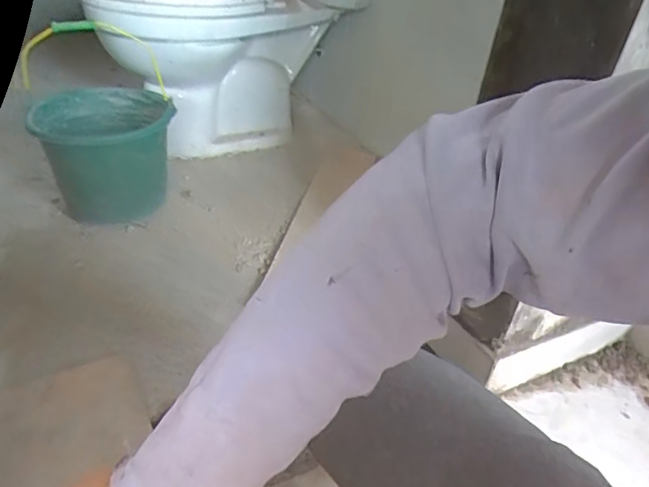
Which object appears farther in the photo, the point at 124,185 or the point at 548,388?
the point at 124,185

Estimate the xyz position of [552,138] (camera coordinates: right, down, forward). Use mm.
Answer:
(99, -45, 226)

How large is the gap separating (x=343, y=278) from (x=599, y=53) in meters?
0.546

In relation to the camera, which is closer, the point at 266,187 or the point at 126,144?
the point at 126,144

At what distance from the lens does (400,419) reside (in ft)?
1.443

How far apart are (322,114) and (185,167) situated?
41.2 centimetres

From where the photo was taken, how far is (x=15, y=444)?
0.674 meters

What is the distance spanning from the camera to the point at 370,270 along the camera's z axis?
0.244 m

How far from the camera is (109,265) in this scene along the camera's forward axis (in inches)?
38.31

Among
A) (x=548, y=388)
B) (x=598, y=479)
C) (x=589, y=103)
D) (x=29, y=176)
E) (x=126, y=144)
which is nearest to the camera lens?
(x=589, y=103)

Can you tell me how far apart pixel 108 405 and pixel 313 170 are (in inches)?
29.24

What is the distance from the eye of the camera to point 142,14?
3.385 ft

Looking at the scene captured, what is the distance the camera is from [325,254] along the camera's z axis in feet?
0.817

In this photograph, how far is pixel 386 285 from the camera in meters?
0.242

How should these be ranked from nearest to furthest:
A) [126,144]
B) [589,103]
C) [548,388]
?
[589,103] < [548,388] < [126,144]

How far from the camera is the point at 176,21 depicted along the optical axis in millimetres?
1064

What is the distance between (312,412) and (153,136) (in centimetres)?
85.9

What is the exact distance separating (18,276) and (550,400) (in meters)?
0.931

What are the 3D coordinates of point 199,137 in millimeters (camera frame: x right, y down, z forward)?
(-311, -264, 1304)

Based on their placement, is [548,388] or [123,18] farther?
[123,18]

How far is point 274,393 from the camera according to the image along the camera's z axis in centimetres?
23.9

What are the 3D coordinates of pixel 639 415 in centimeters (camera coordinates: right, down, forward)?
(50.0, 27.3, 83.0)

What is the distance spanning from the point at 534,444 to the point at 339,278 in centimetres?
29.4
